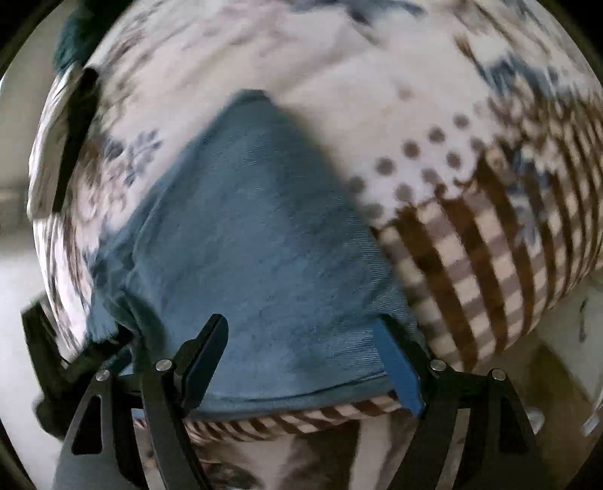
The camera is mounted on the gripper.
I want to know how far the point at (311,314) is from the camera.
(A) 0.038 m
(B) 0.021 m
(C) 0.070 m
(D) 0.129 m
(D)
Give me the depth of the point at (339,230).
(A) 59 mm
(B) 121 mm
(B)
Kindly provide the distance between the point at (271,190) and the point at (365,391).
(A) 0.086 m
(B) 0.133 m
(B)
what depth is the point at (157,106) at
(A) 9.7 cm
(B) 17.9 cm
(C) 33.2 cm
(B)
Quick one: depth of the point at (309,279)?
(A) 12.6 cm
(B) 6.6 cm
(A)
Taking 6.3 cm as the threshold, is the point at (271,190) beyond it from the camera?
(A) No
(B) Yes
(B)
